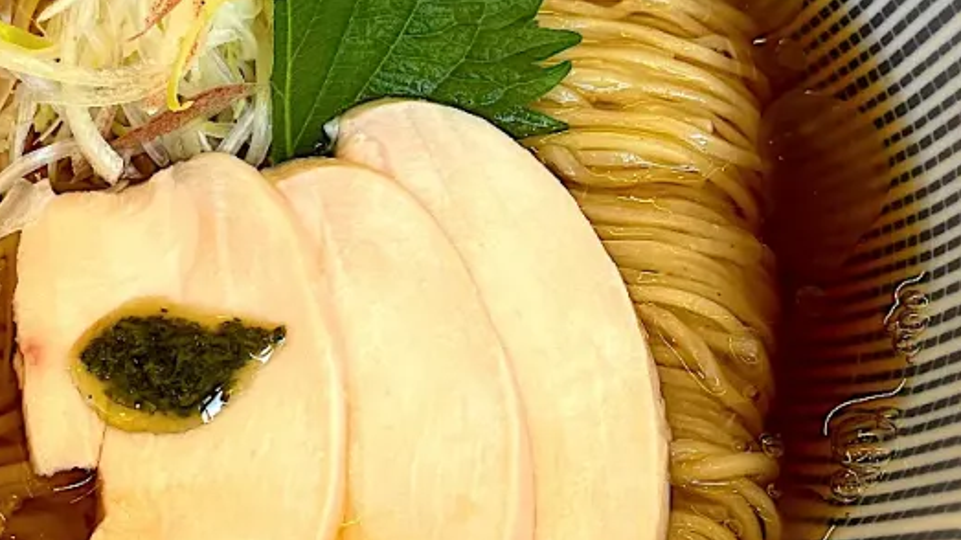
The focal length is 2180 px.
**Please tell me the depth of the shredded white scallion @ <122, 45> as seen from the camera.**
28.8 centimeters

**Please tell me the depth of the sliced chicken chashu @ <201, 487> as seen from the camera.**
25.1 centimeters

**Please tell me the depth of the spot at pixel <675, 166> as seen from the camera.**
29.5 centimeters

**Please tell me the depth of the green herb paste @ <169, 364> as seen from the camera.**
26.0 centimeters

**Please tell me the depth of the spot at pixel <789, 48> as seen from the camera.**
30.3 centimeters

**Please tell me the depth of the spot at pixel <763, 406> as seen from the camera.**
28.0 centimeters

